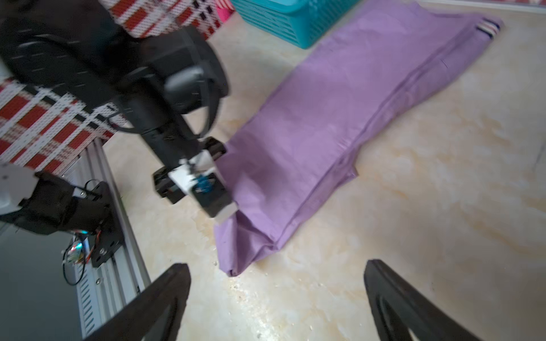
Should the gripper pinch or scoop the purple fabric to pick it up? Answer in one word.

Pinch

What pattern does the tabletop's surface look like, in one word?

Marbled

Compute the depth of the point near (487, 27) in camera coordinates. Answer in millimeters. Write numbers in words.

three hundred eight millimetres

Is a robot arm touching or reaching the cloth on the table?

Yes, at one end

